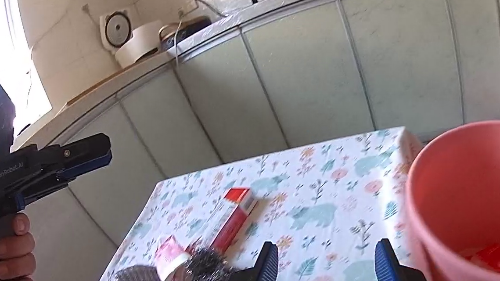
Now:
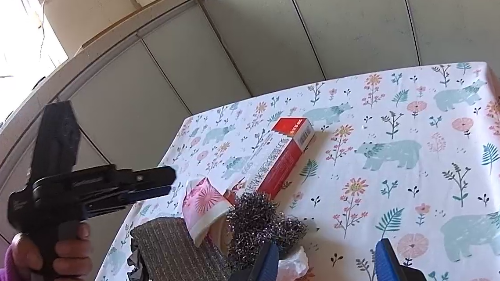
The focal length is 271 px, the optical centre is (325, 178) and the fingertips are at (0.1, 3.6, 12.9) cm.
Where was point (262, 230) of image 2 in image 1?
[211, 274]
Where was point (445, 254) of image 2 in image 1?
out of view
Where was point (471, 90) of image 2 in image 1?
[386, 155]
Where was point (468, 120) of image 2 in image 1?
[378, 182]
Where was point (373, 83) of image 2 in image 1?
[307, 155]
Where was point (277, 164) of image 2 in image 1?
[226, 226]
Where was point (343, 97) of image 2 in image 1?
[282, 168]
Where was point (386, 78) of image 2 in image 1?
[318, 150]
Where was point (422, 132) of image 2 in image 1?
[339, 196]
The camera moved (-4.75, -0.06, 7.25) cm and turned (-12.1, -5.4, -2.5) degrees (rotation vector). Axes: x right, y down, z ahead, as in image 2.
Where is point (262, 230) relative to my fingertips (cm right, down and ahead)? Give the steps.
In image 1: (211, 274)
Lens distortion: too large to triangulate
Depth: about 20.0 cm
Right of the camera: about -4.8 cm
Down from the camera: about 4.0 cm
From the fingertips = (right, down, depth) - fingertips = (-4.8, 4.0, 20.0) - (0.1, 3.6, 12.9) = (-4.9, 0.4, 7.1) cm
If I closed now, would that point be between the fingertips? no
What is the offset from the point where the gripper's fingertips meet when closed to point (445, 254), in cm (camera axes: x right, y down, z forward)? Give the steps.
In image 1: out of view, so can't triangulate
Depth: about 17.2 cm
Right of the camera: about 8.4 cm
Down from the camera: about 5.4 cm
From the fingertips = (right, down, depth) - fingertips = (8.4, 5.4, 17.2) - (0.1, 3.6, 12.9) = (8.3, 1.8, 4.3) cm
If I closed now, would that point be between the fingertips? no
